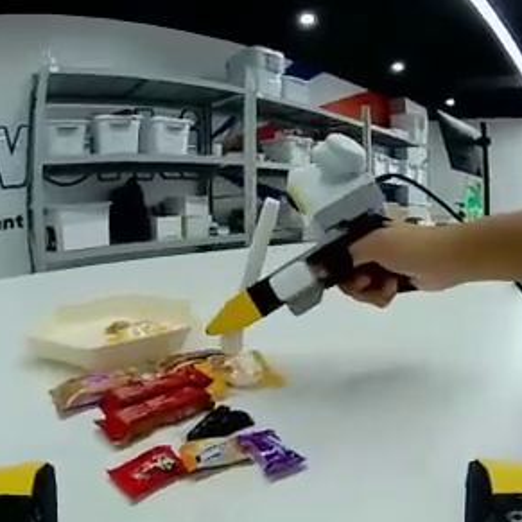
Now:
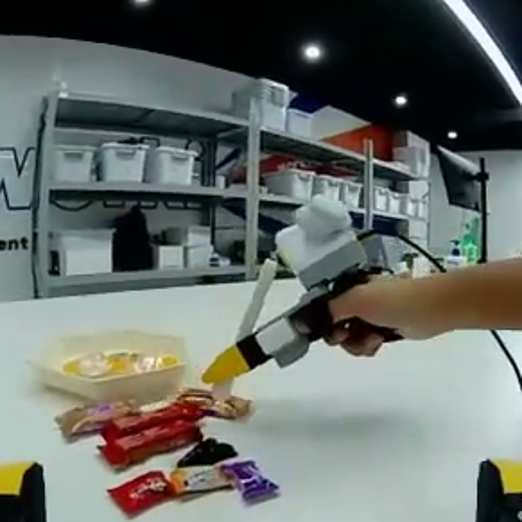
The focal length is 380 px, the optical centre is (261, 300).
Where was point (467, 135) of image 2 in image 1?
[465, 102]
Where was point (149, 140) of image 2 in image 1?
[143, 111]
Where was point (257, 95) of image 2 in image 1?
[252, 63]
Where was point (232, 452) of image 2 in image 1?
[248, 421]
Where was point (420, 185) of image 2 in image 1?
[419, 152]
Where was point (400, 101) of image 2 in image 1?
[398, 67]
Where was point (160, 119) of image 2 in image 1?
[153, 89]
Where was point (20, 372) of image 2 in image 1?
[15, 346]
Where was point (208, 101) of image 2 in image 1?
[203, 70]
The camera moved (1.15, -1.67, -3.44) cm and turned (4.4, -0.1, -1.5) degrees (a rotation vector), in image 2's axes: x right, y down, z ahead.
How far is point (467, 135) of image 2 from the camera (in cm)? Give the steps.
Match in image 1: (465, 102)
Lens distortion: too large to triangulate
Estimated depth ≈ 464.6 cm
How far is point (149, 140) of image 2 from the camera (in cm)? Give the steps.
Match in image 1: (143, 111)
Lens distortion: too large to triangulate
Estimated depth ≈ 271.9 cm
